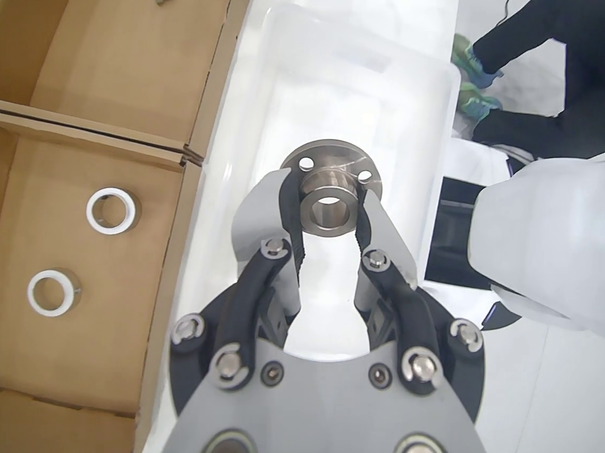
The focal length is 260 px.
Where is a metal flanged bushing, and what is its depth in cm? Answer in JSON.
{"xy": [335, 170], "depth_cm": 12.1}
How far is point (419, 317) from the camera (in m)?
0.07
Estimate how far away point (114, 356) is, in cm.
26.1
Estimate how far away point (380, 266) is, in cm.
8.8
